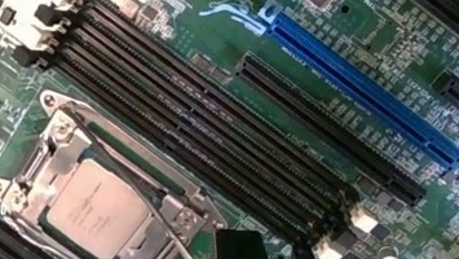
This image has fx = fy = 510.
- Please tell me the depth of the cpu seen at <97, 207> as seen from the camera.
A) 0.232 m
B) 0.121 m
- A)
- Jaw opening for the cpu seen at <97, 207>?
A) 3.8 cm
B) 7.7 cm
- A)
